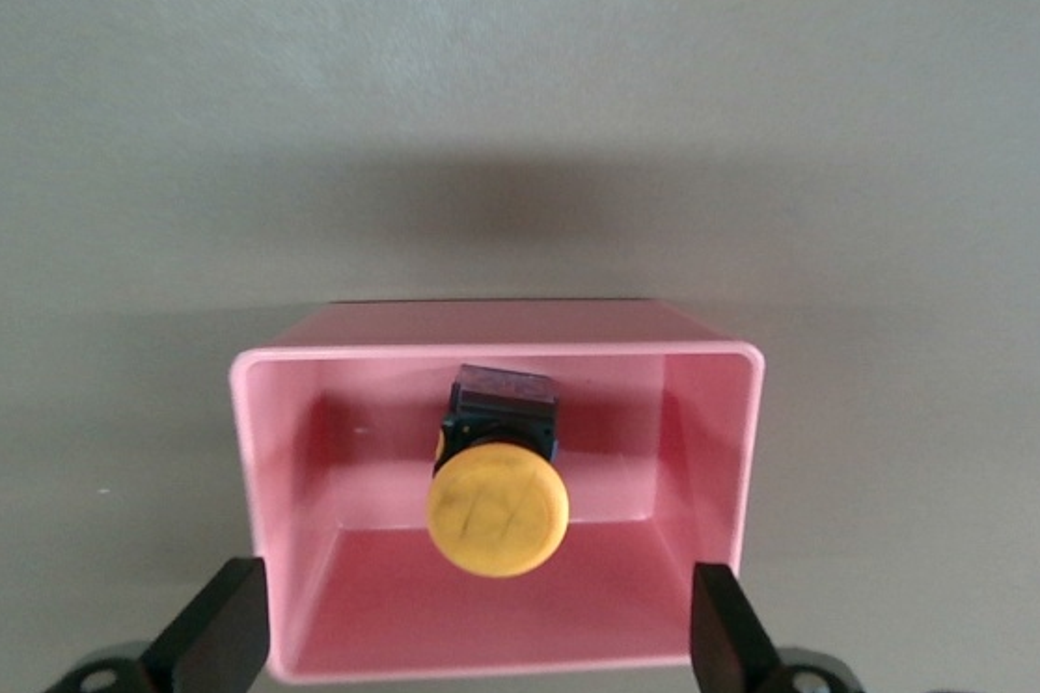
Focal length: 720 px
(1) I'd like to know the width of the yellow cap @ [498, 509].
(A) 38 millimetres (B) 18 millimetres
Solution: A
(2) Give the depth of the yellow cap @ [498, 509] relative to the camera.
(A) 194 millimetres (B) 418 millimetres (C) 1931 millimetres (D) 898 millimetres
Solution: A
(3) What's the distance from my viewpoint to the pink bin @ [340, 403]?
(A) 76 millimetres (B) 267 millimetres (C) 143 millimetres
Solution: B
